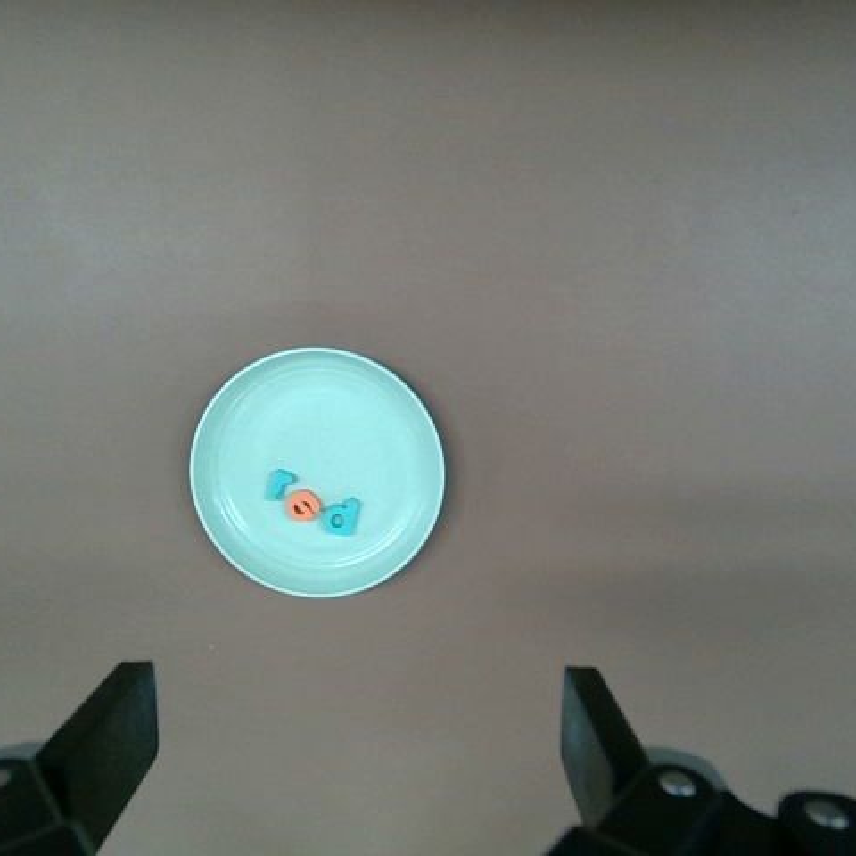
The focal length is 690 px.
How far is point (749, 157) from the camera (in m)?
0.53
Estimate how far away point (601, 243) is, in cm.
53.6
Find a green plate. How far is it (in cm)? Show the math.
Pixel: (238, 518)
Edge pixels: (189, 472), (446, 472)
Size in pixels = 446 - 189 = 257 px
True size: about 20.2 cm
Depth = focal length * true size / size in pixels = 690 * 20.2 / 257 = 54.2 cm
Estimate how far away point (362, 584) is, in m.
0.56
